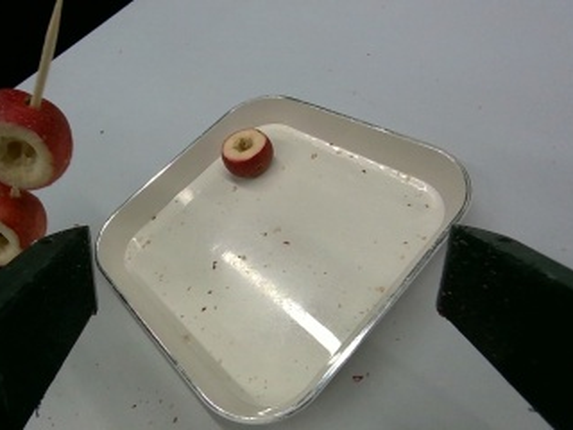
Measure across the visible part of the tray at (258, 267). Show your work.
Physical size ≈ 15.1 cm
Edges: (164, 354), (387, 131)
Apparent size = √((387 − 164)² + (354 − 131)²) = 315 px
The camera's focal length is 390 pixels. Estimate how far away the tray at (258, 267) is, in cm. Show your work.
Distance = focal length × physical size ÷ apparent size = 390 × 15.1 ÷ 315 = 18.7 cm
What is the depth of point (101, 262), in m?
0.210
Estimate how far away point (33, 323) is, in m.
0.068
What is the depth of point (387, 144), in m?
0.197
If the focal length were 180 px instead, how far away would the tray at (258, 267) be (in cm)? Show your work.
Distance = focal length × physical size ÷ apparent size = 180 × 15.1 ÷ 315 = 8.6 cm
